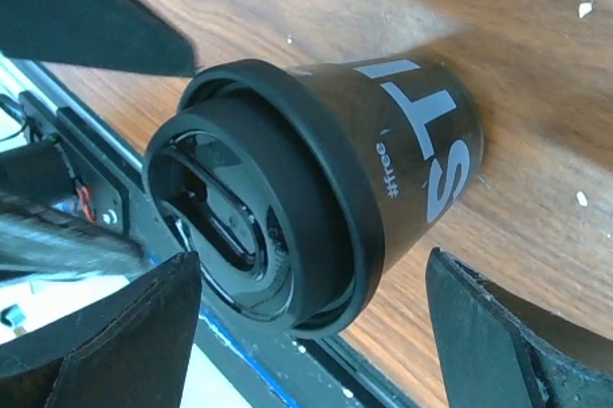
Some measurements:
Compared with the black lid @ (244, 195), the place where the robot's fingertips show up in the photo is lower.
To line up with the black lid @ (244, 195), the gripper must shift left.
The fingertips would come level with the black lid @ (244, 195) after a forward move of 0.011 m.
